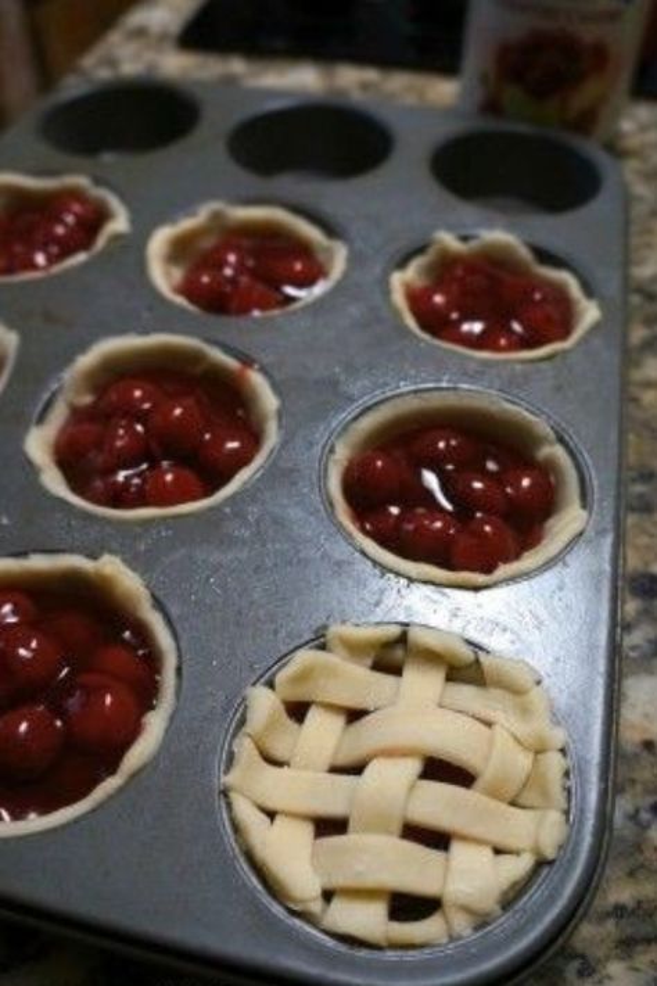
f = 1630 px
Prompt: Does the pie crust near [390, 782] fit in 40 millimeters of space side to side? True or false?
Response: False

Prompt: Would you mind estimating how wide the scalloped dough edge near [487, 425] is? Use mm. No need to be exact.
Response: 67 millimeters

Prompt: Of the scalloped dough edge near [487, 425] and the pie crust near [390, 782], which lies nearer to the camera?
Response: The pie crust

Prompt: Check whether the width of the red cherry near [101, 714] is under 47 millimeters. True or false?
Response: True

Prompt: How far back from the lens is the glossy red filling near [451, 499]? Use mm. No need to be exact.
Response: 413 millimeters

